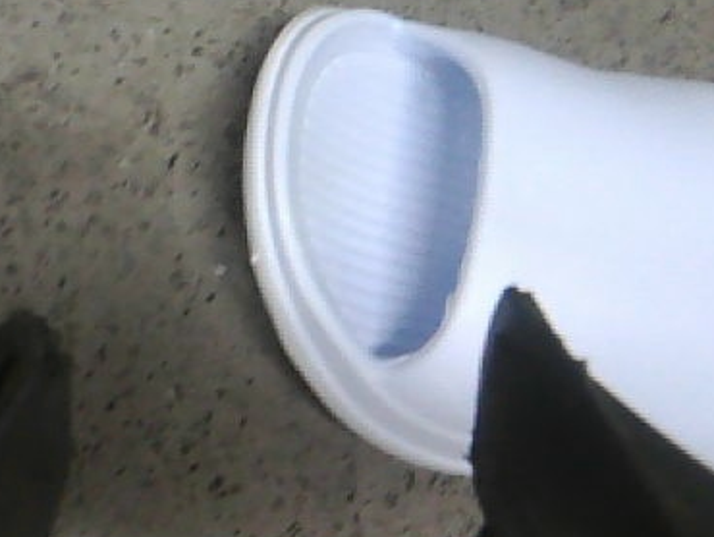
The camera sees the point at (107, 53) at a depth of 0.21 m.
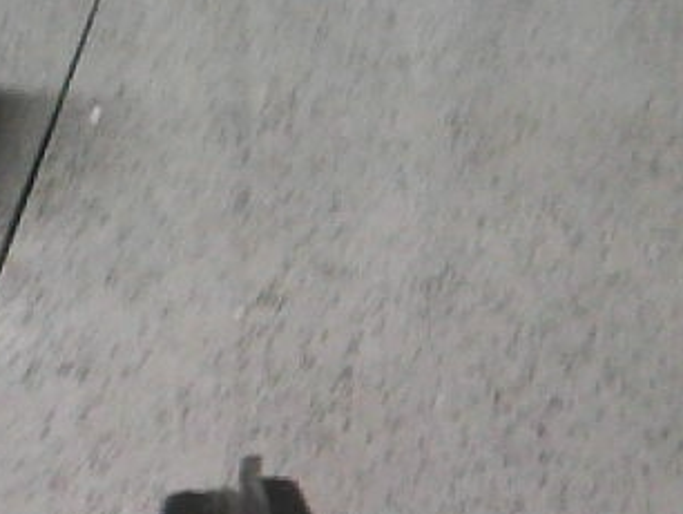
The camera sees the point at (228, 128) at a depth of 0.39 m.
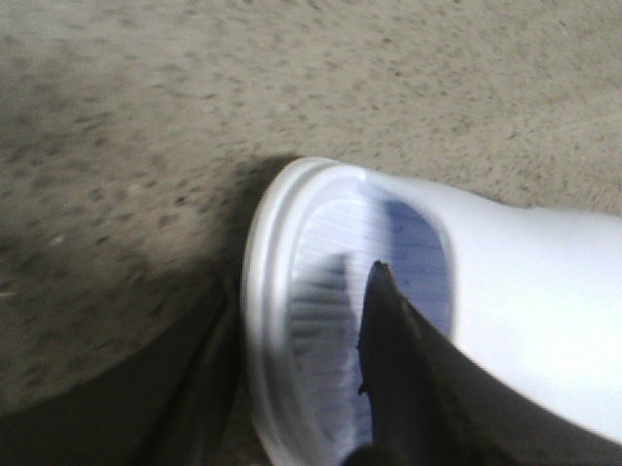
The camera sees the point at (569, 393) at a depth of 0.13 m.
